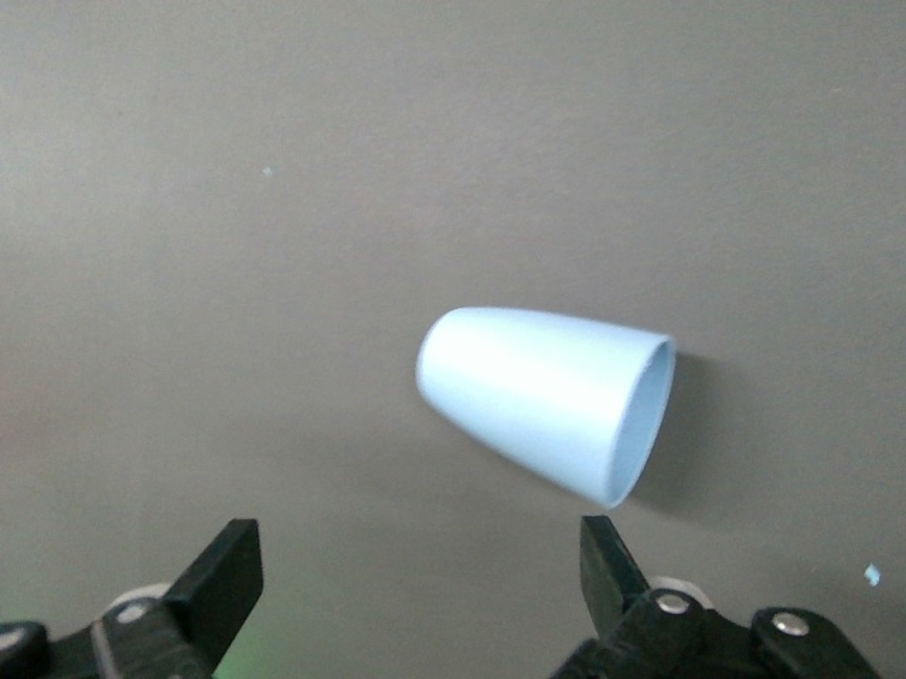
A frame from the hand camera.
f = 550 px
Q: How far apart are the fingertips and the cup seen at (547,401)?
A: 9 cm
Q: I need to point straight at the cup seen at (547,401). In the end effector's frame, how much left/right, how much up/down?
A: 5 cm to the right, 3 cm up
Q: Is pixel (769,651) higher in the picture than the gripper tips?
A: no
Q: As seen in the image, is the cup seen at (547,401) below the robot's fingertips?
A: no
